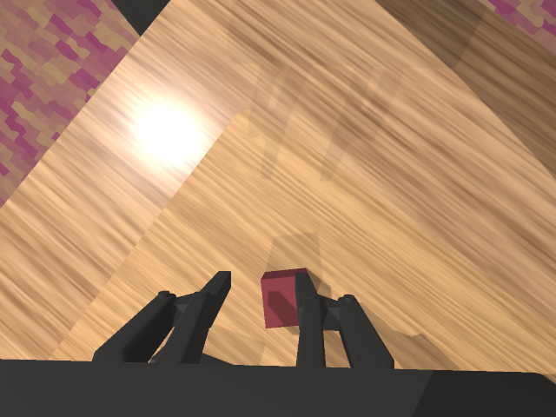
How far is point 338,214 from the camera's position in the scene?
0.768 ft

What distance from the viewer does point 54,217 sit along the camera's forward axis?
246 mm

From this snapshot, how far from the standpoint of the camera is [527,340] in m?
0.22

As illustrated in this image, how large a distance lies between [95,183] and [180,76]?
115 millimetres

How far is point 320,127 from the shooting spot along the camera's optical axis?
23.9cm

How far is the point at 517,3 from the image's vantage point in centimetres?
115.0

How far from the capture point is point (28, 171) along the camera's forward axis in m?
1.21

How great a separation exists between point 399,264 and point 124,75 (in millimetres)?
276

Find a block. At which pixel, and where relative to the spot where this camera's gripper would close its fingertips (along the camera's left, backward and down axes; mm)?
(280, 298), offset (-10, -41, 22)

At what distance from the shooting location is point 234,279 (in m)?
0.23

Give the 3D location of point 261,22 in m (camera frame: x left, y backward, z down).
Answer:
(0.014, -0.246, -0.157)

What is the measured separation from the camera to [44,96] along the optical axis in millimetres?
1223

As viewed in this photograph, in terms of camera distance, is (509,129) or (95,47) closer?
(509,129)

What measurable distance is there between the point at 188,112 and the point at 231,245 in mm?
116

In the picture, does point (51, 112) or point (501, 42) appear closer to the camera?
point (501, 42)

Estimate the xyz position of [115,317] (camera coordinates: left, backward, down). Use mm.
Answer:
(133, -238, 89)

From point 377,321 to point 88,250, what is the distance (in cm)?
24.1

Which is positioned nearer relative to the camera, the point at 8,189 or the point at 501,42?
the point at 501,42
